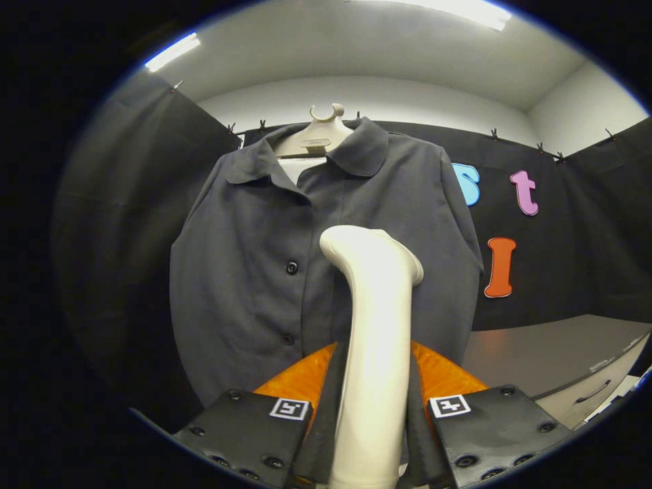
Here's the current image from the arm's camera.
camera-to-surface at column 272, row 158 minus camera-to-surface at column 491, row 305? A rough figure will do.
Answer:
-46 centimeters
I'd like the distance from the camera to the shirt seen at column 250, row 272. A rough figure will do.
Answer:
28 centimeters
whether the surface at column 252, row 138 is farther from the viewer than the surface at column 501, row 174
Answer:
Yes
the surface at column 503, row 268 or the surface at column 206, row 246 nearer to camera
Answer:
The surface at column 206, row 246
